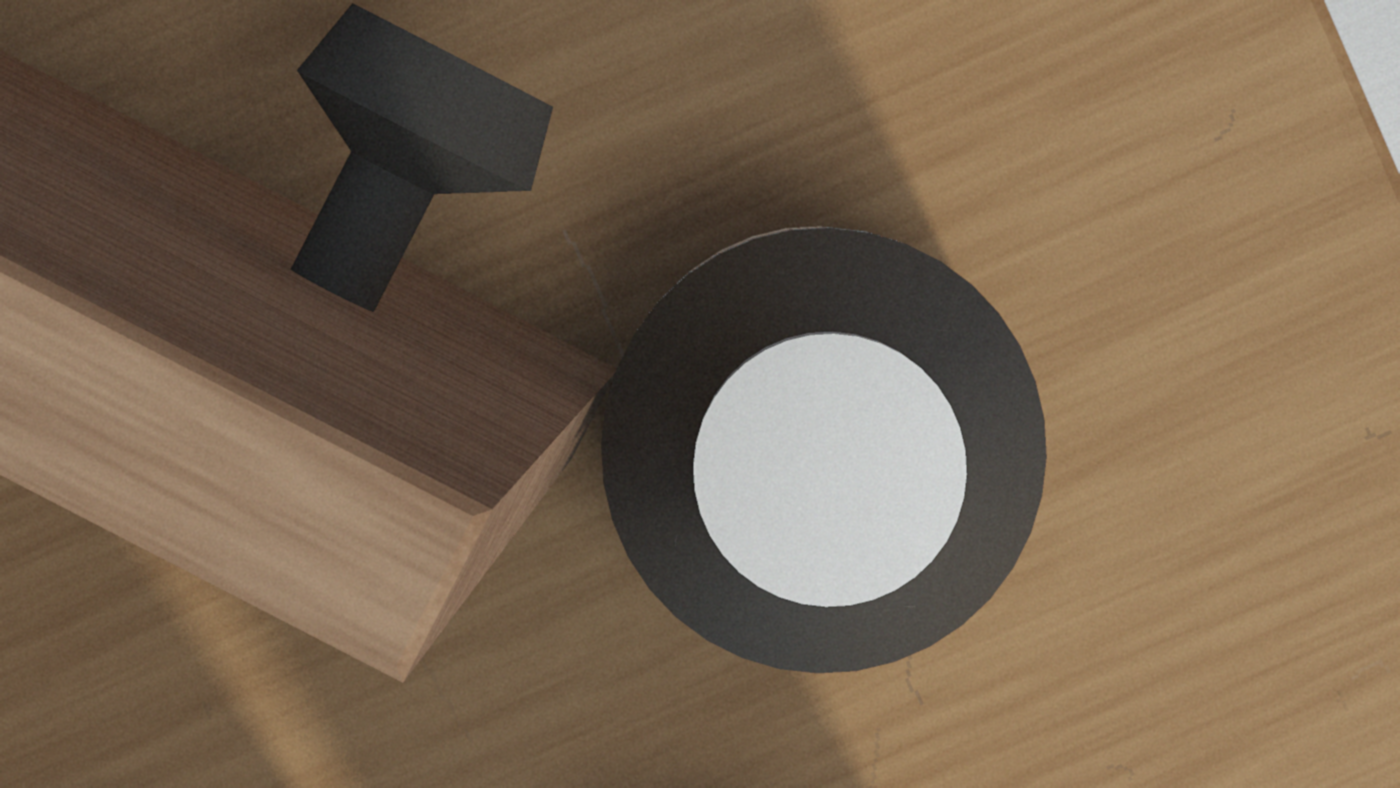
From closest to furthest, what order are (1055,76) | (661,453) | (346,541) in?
1. (346,541)
2. (661,453)
3. (1055,76)

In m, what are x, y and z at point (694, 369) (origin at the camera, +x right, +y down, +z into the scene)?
(-0.001, -0.003, 0.627)

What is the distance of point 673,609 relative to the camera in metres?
0.65

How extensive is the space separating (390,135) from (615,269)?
199 mm

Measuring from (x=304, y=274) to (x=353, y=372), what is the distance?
0.366 feet

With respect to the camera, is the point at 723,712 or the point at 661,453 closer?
the point at 661,453

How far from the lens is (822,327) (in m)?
0.62

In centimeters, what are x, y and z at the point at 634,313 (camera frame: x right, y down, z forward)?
(-0.9, -1.1, 76.0)

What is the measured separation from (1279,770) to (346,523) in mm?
391

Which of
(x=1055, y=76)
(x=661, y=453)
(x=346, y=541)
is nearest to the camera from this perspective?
(x=346, y=541)

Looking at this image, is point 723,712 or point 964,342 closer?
point 964,342

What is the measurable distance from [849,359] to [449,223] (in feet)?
0.57

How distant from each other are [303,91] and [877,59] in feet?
0.26

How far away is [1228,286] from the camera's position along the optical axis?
759 mm

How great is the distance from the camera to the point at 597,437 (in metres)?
0.76

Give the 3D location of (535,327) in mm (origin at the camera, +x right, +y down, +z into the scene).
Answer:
(-23, -9, 754)

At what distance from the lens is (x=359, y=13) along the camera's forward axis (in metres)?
0.57

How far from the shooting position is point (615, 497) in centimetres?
64.4

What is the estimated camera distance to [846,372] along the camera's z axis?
596mm

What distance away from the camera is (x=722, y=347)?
62.5cm

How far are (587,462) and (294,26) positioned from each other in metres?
0.07

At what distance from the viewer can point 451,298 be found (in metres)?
0.71
